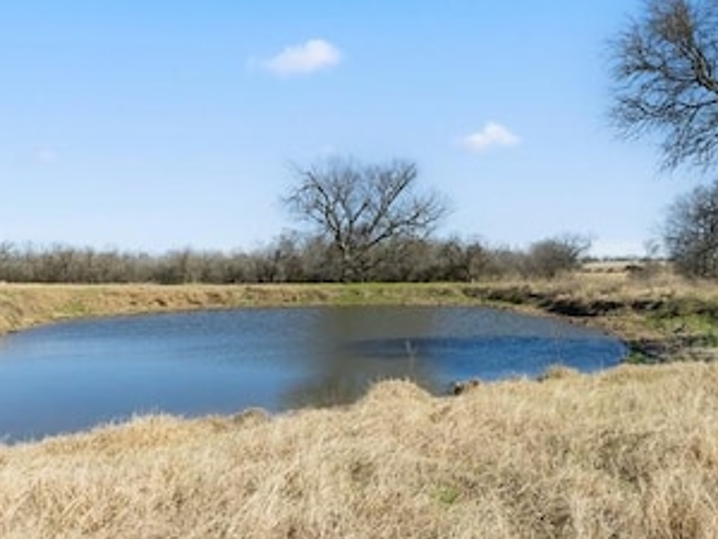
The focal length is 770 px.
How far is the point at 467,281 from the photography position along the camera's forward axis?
54775 mm

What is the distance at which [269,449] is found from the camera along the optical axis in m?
7.12

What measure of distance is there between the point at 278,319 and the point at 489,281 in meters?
21.7

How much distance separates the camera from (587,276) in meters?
45.6

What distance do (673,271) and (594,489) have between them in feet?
132

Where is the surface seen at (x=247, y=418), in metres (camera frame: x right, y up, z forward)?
(-1.56, -2.08, 10.71)

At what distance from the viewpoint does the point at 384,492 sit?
5.68 meters

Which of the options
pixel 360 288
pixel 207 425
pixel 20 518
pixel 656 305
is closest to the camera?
pixel 20 518

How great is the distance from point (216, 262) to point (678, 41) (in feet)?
148

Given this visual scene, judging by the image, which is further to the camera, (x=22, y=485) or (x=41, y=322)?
(x=41, y=322)

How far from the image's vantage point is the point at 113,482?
596 cm

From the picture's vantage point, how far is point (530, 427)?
755 cm

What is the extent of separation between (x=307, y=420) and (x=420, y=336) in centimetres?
1812

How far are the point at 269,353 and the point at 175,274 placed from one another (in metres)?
34.8

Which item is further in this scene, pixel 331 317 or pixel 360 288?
pixel 360 288

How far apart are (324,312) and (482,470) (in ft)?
111

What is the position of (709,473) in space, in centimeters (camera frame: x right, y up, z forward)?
(259, -151, 578)

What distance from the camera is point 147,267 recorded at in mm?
56117

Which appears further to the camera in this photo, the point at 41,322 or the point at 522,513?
the point at 41,322

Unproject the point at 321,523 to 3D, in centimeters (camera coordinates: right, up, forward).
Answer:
(-25, -167, 505)

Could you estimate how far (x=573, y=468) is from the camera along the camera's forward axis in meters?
6.13

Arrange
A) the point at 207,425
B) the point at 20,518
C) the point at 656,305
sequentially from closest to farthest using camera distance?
the point at 20,518 → the point at 207,425 → the point at 656,305

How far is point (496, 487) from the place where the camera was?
19.3ft
